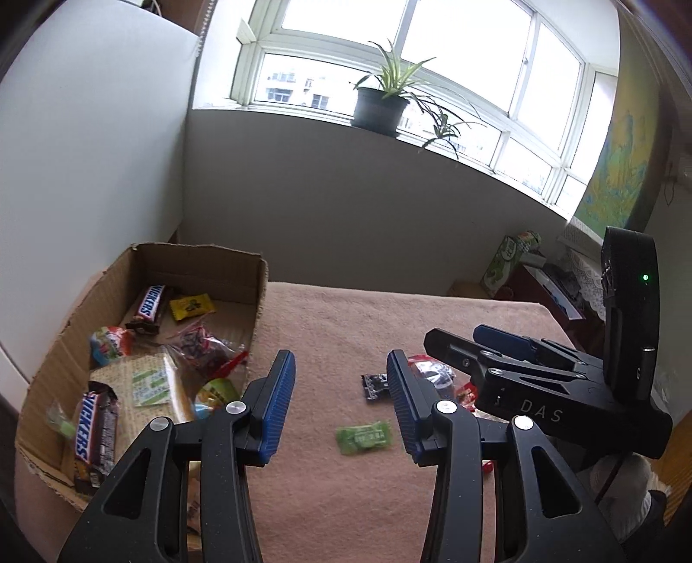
the surface at (200,229) distance from lens:
27 in.
the surface at (549,173) distance from lens:
61 in.
farther target (the surface at (288,424), the surface at (150,364)):
The surface at (288,424).
depth excess of the surface at (299,100) over the surface at (309,459):
37 in.
the surface at (242,198) distance from viewpoint:
26 in.
the surface at (309,459) → the surface at (549,173) length:
97 in.
true distance the surface at (299,100) to the surface at (242,198):
34 in.
